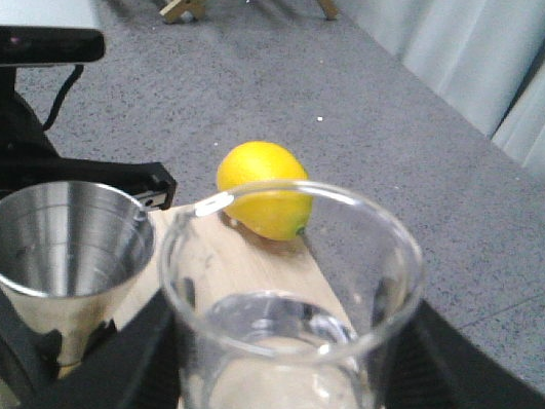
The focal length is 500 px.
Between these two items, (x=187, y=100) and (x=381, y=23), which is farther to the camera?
(x=381, y=23)

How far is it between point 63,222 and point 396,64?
656mm

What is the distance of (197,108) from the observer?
0.535 meters

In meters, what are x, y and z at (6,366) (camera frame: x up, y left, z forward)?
(-0.054, 0.089, 0.176)

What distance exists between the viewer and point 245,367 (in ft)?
0.272

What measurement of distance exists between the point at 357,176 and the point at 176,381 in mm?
429

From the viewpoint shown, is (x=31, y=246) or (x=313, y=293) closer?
(x=313, y=293)

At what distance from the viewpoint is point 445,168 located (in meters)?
0.563

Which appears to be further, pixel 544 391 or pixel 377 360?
pixel 544 391

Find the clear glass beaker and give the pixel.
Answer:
[289, 313]

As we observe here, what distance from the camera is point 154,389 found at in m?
0.089

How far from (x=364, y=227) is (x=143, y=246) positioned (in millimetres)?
83

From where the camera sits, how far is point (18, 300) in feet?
0.497

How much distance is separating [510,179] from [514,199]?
39 mm

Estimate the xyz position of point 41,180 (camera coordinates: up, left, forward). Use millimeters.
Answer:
(10, 95, 212)

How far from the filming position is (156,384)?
0.297 ft

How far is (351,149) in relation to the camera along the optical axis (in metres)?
0.547

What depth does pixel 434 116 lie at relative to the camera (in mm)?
645
